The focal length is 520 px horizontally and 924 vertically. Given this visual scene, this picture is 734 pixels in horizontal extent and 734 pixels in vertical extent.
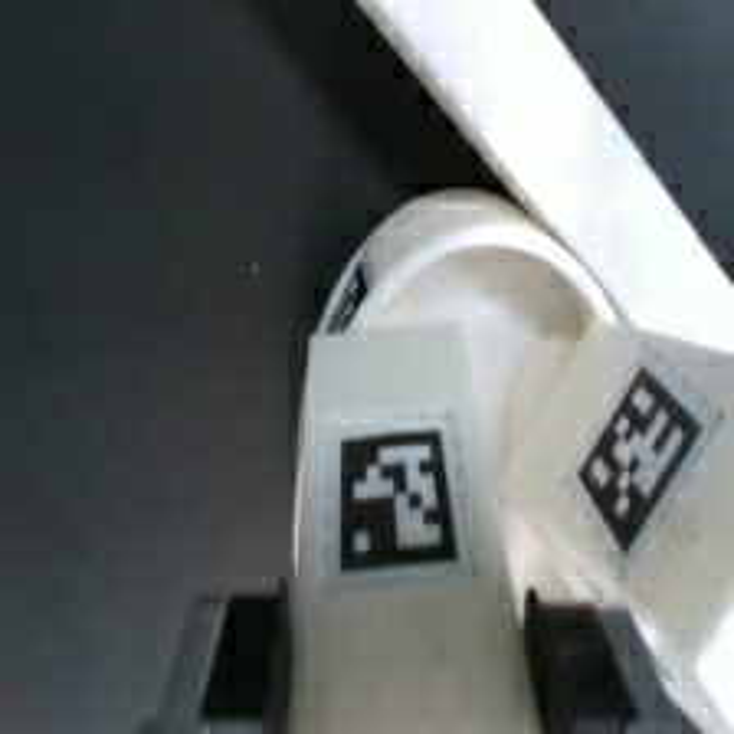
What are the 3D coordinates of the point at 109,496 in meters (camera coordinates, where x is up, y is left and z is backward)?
(-0.024, 0.082, -0.163)

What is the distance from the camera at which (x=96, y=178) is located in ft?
0.48

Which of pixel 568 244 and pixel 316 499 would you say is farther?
pixel 568 244

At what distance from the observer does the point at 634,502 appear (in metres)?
0.11

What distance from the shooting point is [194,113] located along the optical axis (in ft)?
0.48

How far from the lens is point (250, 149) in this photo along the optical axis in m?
0.15

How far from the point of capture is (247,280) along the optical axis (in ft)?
0.51

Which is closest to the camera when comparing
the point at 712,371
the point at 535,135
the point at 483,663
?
the point at 483,663

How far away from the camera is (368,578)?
78 millimetres

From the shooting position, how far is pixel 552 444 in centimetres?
13.6

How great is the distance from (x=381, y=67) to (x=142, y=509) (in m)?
0.11

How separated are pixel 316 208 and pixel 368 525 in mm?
85

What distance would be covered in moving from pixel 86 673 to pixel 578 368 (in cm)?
16.4

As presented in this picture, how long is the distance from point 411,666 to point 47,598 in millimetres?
146

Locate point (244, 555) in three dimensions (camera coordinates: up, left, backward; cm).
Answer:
(-3.7, 4.3, -17.3)

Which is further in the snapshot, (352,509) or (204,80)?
(204,80)

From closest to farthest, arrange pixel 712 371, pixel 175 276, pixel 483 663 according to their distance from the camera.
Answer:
pixel 483 663
pixel 712 371
pixel 175 276

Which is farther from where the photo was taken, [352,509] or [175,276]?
[175,276]

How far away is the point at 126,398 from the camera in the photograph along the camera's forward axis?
15.8 centimetres

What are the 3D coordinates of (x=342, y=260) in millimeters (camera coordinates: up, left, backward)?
(18, 9, -160)

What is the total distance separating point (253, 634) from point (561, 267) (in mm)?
102

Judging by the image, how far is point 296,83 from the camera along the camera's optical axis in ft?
0.48

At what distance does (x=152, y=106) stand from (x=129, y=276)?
0.094 ft
